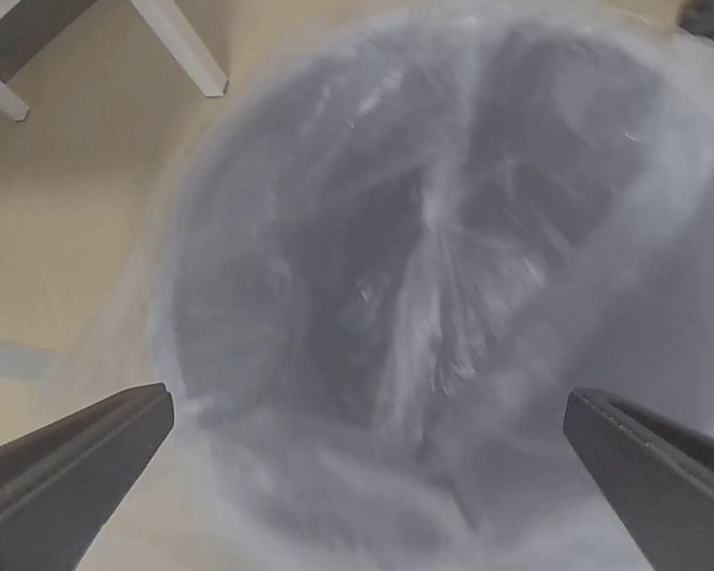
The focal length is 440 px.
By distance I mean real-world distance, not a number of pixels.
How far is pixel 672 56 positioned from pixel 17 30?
0.866 m

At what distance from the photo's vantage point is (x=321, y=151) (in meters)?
0.178

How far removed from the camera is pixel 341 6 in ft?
1.547

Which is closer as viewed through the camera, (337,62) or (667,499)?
(667,499)

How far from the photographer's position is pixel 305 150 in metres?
0.175

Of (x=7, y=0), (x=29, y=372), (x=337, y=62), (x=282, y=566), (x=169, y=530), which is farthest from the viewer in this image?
(x=7, y=0)

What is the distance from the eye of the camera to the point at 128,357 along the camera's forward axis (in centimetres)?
42.1

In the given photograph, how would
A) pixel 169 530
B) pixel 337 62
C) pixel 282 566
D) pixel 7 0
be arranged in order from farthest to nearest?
pixel 7 0 > pixel 169 530 > pixel 337 62 > pixel 282 566

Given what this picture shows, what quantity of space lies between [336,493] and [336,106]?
0.148 m

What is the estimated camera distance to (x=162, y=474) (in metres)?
0.388

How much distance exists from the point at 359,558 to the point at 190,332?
96mm

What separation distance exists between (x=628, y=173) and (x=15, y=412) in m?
0.609

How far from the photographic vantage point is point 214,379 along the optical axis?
0.158 meters

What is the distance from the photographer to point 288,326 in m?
0.197

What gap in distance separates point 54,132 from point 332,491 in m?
0.627

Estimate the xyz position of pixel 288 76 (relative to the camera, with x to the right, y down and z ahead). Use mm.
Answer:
(-28, -82, 158)

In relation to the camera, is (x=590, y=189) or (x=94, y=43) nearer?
(x=590, y=189)

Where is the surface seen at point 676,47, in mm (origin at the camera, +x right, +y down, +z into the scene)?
(127, -86, 129)

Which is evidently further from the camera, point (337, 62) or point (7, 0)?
point (7, 0)

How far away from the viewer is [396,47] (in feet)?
0.511

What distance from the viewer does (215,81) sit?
0.451m

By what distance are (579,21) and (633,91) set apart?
1.40 inches

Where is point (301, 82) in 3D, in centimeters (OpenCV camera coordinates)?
(-2.3, -8.0, 16.0)
